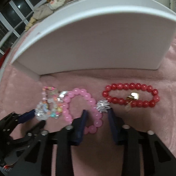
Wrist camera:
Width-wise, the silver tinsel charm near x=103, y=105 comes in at 19 millimetres.
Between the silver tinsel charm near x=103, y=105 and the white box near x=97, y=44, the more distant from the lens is the silver tinsel charm.
